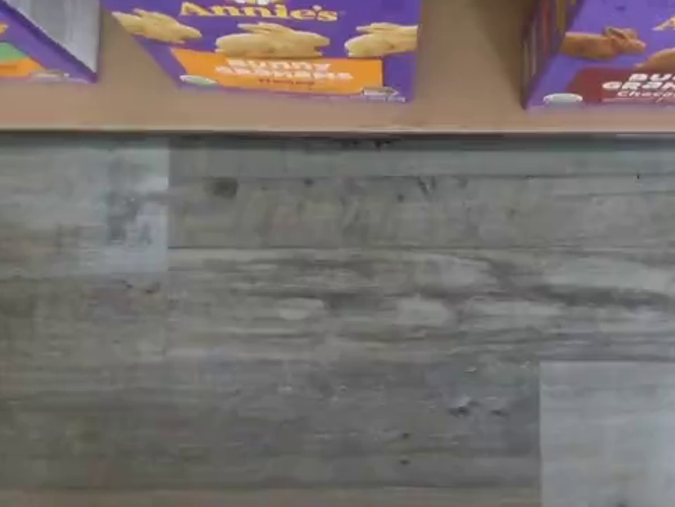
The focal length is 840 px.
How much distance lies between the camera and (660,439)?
0.536 meters

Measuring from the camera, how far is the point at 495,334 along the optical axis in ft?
1.802

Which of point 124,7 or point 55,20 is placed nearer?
point 124,7

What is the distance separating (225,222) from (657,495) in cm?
33.5

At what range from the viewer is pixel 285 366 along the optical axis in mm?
556

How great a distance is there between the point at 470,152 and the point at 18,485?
0.369 meters

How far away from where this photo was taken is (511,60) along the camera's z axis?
49.7 centimetres

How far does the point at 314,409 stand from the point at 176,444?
93 mm

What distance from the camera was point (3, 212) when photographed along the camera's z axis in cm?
57.8

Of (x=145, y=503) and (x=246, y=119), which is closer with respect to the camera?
(x=246, y=119)

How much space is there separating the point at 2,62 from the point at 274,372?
24.3 cm

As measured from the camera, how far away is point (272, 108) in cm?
50.3

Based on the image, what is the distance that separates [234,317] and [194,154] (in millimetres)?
113

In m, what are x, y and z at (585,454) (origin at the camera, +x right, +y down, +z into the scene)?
(0.161, 0.131, 0.538)

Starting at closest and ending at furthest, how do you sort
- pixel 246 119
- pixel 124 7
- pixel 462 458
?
pixel 124 7, pixel 246 119, pixel 462 458

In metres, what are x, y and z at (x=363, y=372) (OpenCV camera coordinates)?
(0.017, 0.078, 0.552)

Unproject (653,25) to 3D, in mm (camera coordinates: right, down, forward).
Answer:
(133, -95, 353)

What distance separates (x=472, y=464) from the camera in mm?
542

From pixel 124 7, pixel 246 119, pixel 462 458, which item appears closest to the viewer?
pixel 124 7

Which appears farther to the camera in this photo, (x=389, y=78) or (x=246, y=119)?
(x=246, y=119)

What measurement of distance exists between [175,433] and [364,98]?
0.821 ft

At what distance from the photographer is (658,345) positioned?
541 millimetres

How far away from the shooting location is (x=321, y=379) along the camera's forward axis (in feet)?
1.817
